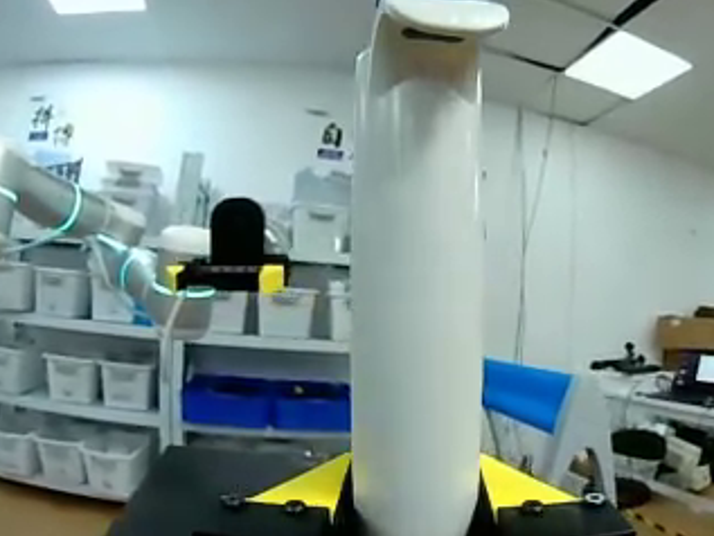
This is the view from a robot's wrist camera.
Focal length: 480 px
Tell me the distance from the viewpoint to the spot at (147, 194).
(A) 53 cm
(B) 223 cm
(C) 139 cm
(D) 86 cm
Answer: (B)
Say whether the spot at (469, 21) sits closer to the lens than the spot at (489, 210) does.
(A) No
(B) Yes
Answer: (B)
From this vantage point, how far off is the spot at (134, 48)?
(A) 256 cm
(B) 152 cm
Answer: (A)
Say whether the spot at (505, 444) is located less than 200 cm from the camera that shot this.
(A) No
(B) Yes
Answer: (A)
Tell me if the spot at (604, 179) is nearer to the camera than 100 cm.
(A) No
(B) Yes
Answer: (A)
